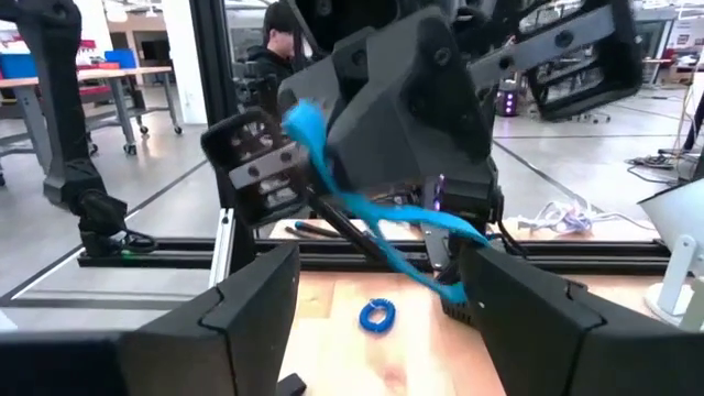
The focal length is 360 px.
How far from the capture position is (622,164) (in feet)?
11.74

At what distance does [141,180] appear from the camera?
3.57 m

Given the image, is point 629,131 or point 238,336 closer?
point 238,336

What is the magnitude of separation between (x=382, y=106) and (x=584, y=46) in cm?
9.1

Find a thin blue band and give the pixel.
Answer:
(364,204)

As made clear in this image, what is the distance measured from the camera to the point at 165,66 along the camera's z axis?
5.25 m

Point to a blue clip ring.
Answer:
[377,316]

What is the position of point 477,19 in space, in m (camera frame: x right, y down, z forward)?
(0.051, -0.071, 0.142)

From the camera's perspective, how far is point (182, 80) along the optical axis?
502.6 cm

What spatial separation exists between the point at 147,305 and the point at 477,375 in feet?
6.17

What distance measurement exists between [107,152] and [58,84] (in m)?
4.97

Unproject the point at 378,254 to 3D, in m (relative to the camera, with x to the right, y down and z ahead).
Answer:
(0.044, 0.091, 0.561)

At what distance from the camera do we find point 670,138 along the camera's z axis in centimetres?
434.8

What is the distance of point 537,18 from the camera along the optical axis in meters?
0.14

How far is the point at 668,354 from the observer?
0.149ft

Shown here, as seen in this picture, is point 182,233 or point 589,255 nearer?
point 589,255

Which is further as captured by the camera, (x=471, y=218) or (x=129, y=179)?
(x=129, y=179)

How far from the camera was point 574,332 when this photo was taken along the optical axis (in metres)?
0.06

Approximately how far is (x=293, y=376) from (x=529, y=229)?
0.50 metres
